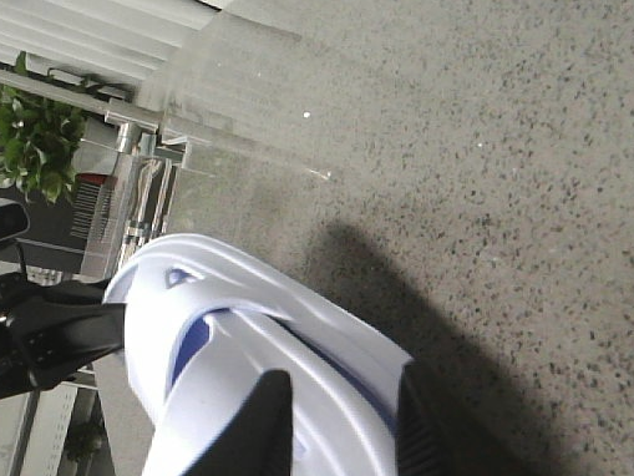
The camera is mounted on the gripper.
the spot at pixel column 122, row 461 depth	74.8 cm.
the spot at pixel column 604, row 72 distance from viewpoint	20.8 cm.
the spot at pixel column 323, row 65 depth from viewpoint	45.4 cm.
